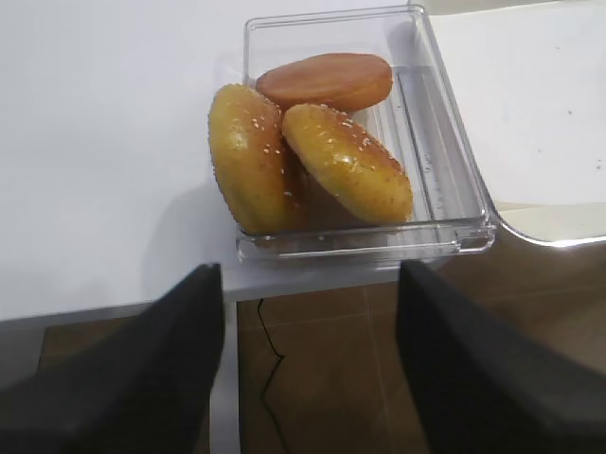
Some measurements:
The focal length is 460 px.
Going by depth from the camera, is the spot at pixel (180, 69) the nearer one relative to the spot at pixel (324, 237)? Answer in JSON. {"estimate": false}
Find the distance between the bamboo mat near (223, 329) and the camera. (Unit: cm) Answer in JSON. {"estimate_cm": null}
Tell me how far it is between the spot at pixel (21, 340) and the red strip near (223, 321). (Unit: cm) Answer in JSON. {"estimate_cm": null}
